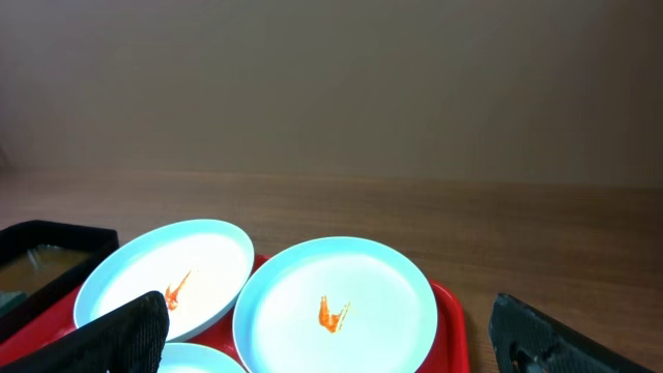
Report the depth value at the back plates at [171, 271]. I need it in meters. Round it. ~0.39 m
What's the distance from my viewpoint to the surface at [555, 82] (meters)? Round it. ~0.50 m
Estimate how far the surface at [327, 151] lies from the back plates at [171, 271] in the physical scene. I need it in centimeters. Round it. ~35 cm
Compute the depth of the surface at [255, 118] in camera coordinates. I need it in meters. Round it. ~0.65 m
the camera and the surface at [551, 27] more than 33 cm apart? Yes
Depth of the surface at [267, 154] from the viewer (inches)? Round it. ~26 in
